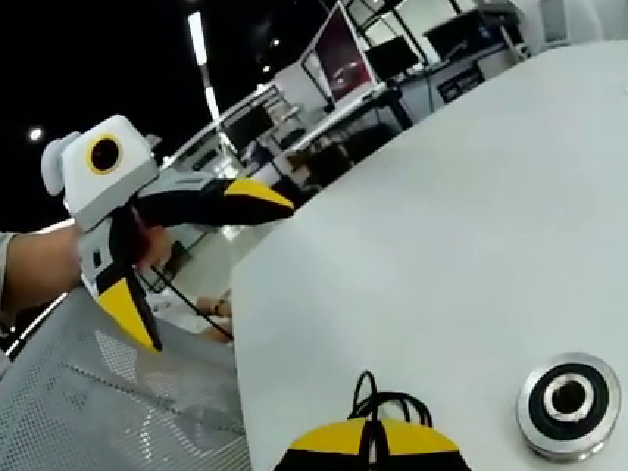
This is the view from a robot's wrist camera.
real distance the point at (447, 149) to the bright hub near (569, 404)	392 mm.
range the point at (534, 418) to the point at (253, 348)	255 mm.
depth reading for the point at (614, 161)	161 mm.
